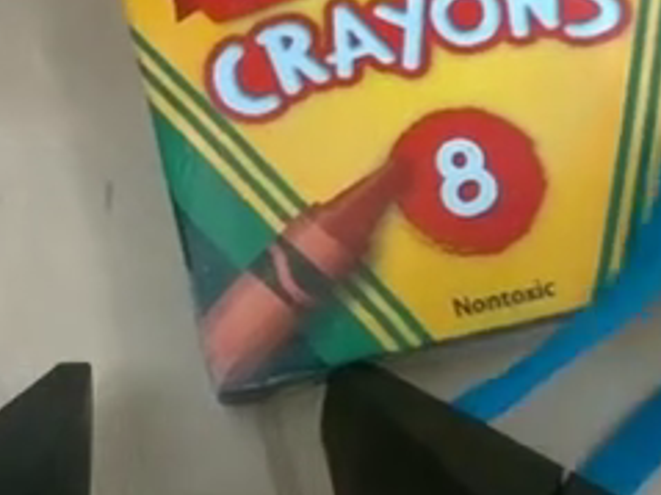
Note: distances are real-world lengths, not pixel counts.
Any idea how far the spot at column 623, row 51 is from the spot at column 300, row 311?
Approximately 5.1 cm
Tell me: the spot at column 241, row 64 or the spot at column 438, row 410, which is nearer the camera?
The spot at column 438, row 410
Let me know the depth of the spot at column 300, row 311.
Approximately 10.8 cm
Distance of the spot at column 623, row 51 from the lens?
Approximately 11.8 cm
